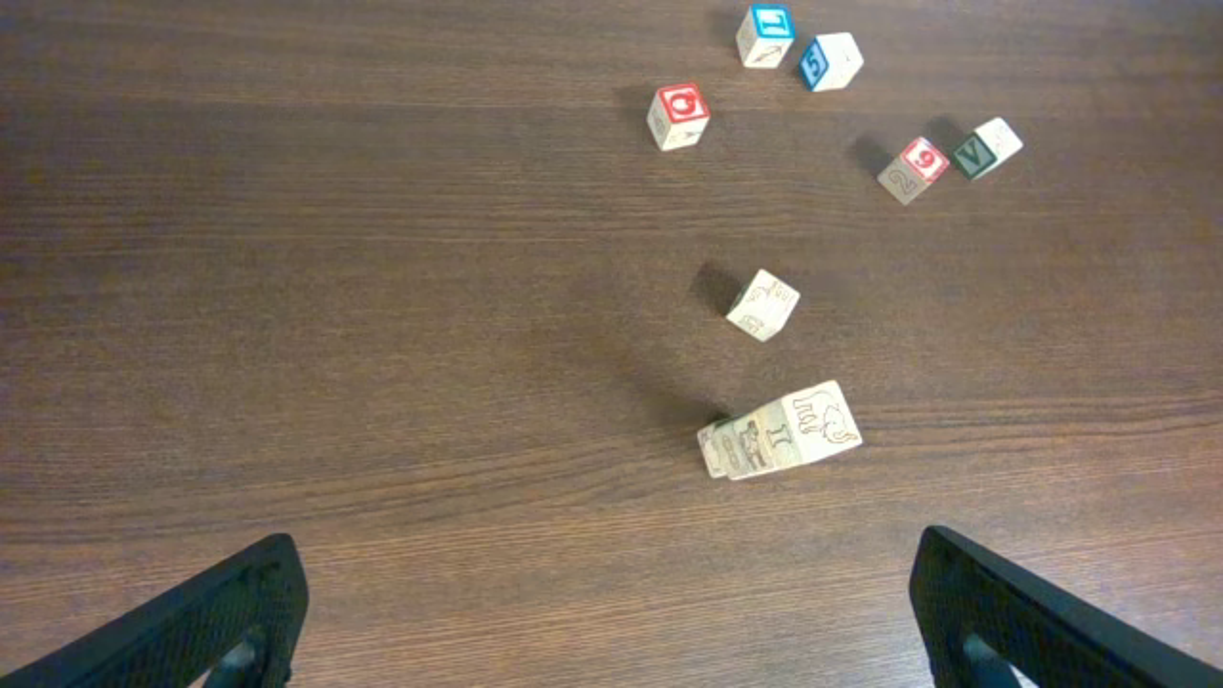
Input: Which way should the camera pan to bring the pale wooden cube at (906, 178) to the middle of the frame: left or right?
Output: Right
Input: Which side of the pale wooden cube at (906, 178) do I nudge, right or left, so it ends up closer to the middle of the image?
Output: Right
